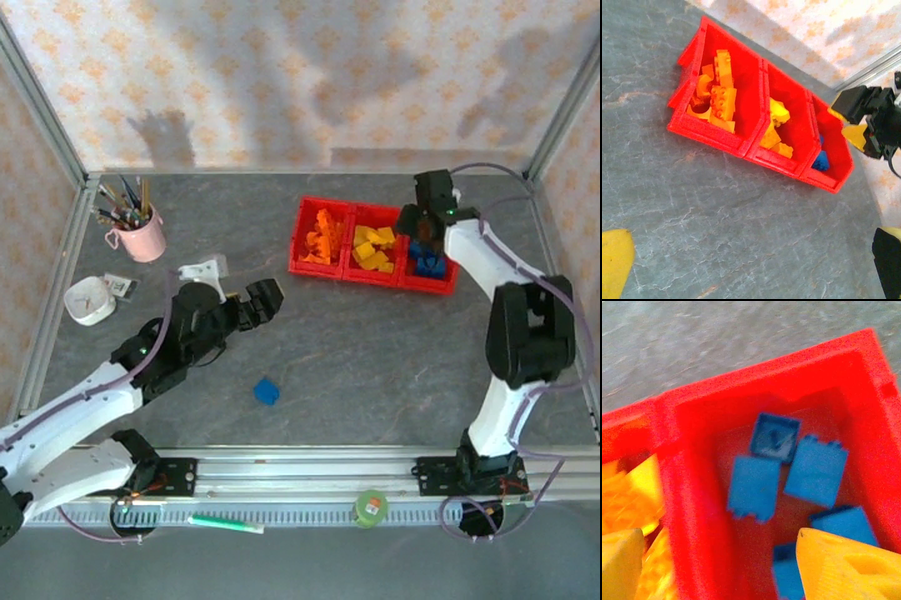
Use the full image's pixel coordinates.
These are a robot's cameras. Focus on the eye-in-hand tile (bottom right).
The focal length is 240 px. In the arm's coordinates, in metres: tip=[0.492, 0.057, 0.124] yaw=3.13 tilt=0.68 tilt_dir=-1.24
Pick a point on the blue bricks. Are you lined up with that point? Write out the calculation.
Blue bricks: pixel (755, 485)
Where the gripper would land if lowered straight down: (750, 519)
Error right in the image: about 0.004 m
Error up in the image: about 0.022 m
Image right, in the arm's axes = (cos(yaw), sin(yaw)) = (cos(3.13), sin(3.13)) = (-1.000, 0.012)
Image up, in the arm's axes = (-sin(yaw), cos(yaw)) = (-0.012, -1.000)
Move = error right * image right + error up * image up = 0.004 * (-1.000, 0.012) + 0.022 * (-0.012, -1.000) = (-0.004, -0.022) m
Goal = tip + move = (0.492, 0.057) + (-0.004, -0.022) = (0.488, 0.035) m
Length of the move = sqrt((-0.004)^2 + (-0.022)^2) = 0.022 m
Lined up (within 0.02 m)? 0.022 >= 0.02, so no
